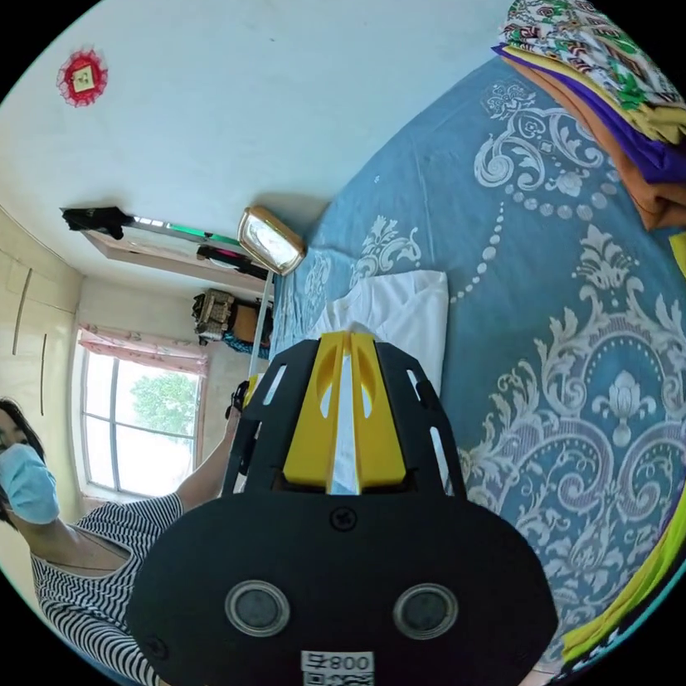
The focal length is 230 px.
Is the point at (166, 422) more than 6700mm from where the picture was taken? No
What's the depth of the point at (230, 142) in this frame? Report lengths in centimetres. 64.3cm
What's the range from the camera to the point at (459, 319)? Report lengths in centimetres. 33.2cm
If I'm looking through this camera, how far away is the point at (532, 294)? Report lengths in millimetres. 230mm
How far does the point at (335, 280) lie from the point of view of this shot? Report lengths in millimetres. 795mm
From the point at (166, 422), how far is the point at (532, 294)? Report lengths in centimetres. 468.1cm
